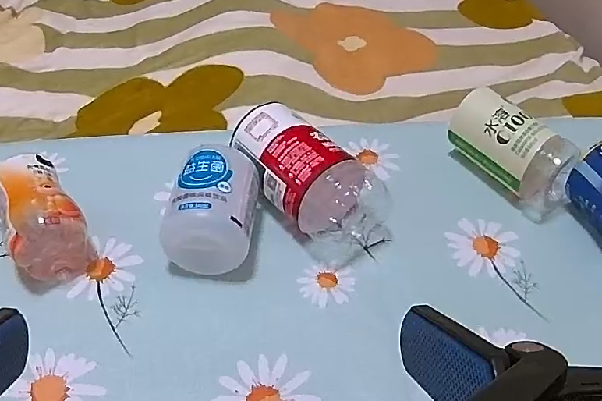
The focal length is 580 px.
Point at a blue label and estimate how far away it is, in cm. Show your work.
Pixel: (206, 169)
Opposite edges: (184, 168), (232, 172)
Apparent size = √((232 - 184)² + (172 - 168)²) = 48 px
Actual size ≈ 3.3 cm
Depth = focal length × actual size / apparent size = 580 × 3.3 / 48 = 39.9 cm
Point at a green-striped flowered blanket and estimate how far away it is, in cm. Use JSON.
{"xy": [379, 21], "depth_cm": 101.3}
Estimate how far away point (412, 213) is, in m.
0.429
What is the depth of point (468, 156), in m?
0.458
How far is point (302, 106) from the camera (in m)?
0.795
